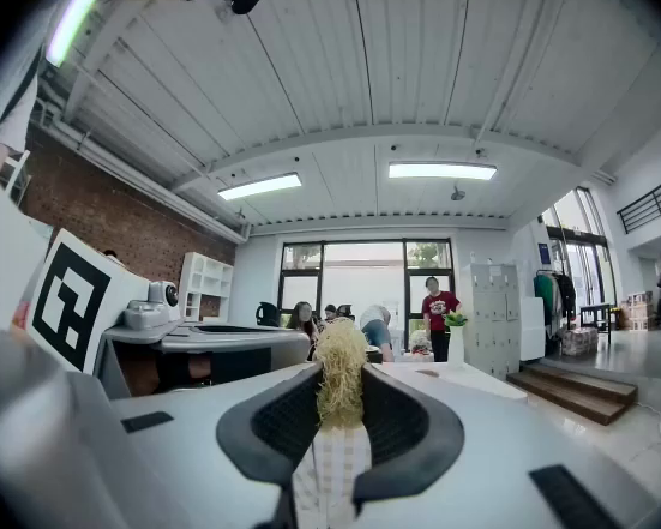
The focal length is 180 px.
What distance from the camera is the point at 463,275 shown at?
2.575 m

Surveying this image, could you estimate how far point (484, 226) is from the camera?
274.6 centimetres

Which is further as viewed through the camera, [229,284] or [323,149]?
[229,284]

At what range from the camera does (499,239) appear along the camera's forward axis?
2702 mm

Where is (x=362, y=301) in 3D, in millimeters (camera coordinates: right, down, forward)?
(617, 715, 3379)

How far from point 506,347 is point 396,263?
2417 mm

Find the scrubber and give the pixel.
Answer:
(341,389)

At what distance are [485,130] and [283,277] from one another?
4032 mm

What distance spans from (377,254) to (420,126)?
2.413 m

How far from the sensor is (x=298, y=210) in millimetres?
3318

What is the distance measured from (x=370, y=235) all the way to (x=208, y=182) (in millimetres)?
2922

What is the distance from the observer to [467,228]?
2.941 m

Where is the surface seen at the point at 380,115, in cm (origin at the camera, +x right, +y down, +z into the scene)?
(45.3, -144.4, 144.4)

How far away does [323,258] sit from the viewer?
12.284 feet

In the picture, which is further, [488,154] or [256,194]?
[256,194]

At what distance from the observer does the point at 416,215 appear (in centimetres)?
310.3

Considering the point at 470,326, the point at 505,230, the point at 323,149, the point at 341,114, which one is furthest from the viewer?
the point at 505,230

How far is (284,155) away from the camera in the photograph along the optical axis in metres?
1.813
